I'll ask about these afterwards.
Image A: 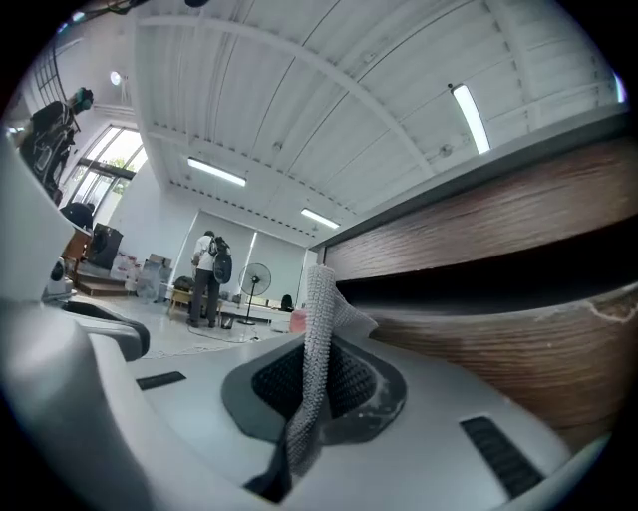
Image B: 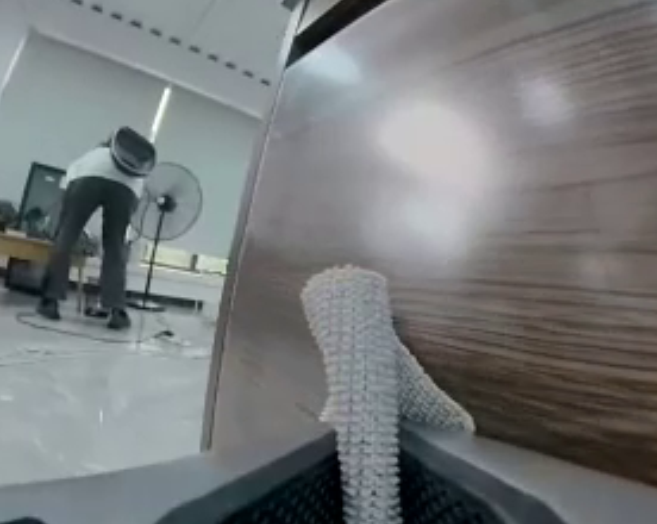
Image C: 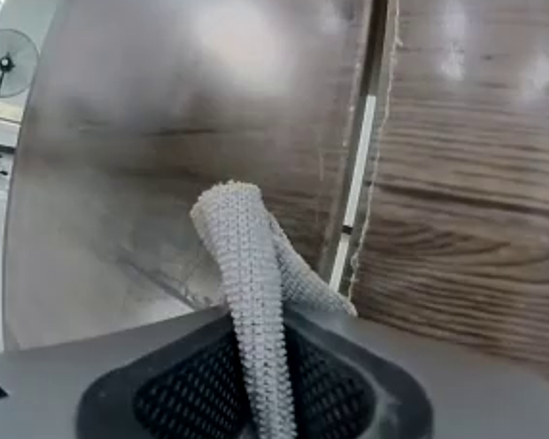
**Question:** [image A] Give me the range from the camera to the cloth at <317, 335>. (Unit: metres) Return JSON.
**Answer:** {"value_m": 0.07}

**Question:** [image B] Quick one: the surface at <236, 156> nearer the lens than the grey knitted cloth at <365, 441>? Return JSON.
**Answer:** {"value": false}

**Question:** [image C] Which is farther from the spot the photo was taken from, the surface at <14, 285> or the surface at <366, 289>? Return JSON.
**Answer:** {"value": "surface at <14, 285>"}

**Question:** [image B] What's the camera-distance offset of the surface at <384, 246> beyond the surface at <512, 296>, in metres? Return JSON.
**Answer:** {"value_m": 0.04}

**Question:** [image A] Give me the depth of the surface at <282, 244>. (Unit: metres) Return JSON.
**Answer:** {"value_m": 4.58}

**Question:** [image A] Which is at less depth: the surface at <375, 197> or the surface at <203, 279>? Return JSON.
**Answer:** {"value": "surface at <203, 279>"}

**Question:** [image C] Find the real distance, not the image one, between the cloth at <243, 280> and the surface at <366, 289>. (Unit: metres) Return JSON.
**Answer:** {"value_m": 0.05}

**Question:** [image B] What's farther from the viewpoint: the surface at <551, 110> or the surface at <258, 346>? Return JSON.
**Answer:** {"value": "surface at <258, 346>"}

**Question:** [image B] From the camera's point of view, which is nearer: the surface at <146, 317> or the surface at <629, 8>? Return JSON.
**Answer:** {"value": "surface at <629, 8>"}

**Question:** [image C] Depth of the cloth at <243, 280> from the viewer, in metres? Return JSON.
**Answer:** {"value_m": 0.08}

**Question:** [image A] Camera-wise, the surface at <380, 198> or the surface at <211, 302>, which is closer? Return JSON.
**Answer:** {"value": "surface at <211, 302>"}

